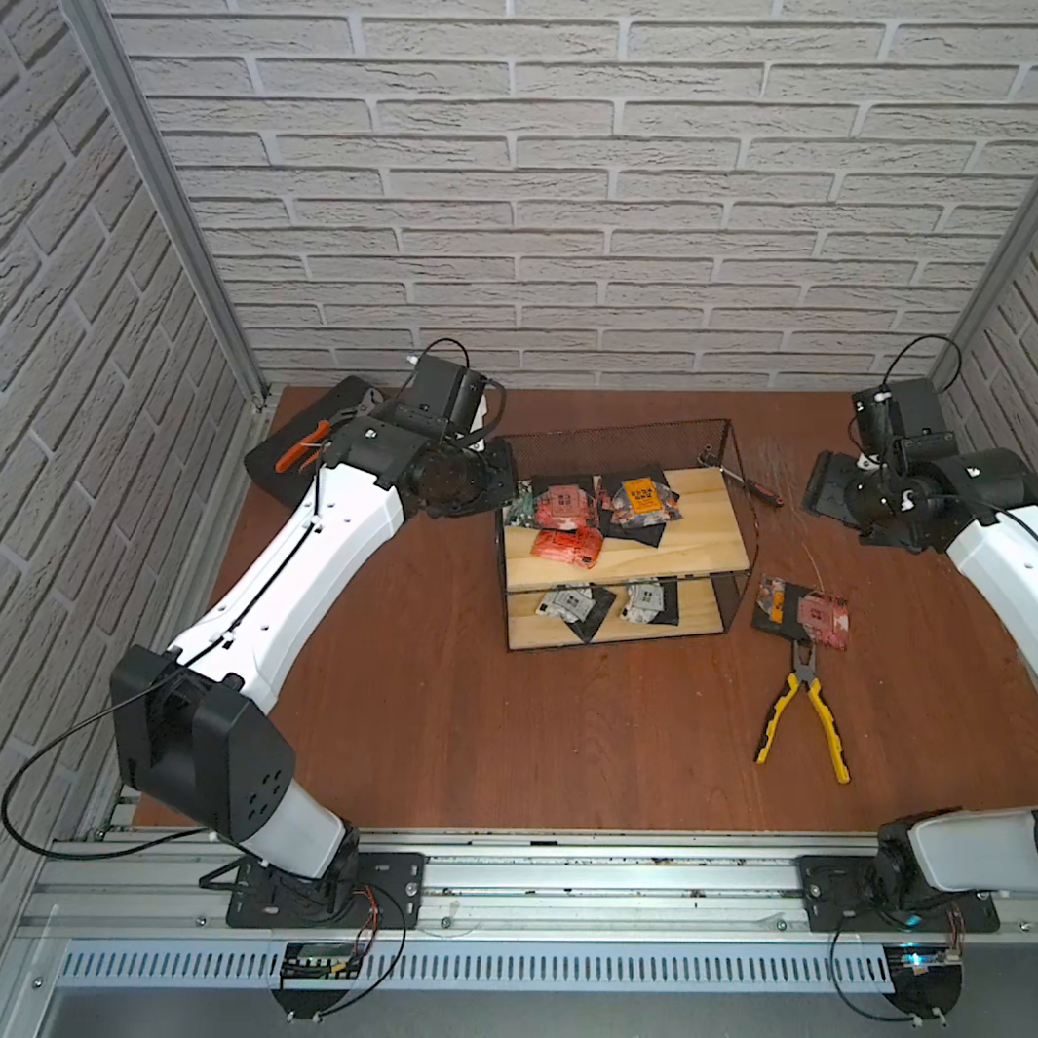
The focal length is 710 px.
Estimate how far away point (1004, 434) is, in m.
1.066
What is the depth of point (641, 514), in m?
0.852
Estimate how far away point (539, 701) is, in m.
0.890
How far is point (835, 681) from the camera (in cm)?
91.0
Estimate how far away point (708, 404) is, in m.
1.227
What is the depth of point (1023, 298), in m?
1.029
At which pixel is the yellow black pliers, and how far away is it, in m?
(803, 653), 0.923 m
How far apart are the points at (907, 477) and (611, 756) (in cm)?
50.0
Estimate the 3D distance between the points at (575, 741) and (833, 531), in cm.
49.1
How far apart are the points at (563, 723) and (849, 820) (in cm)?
34.5
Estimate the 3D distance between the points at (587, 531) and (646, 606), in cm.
17.6
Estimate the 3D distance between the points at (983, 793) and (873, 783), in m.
0.127
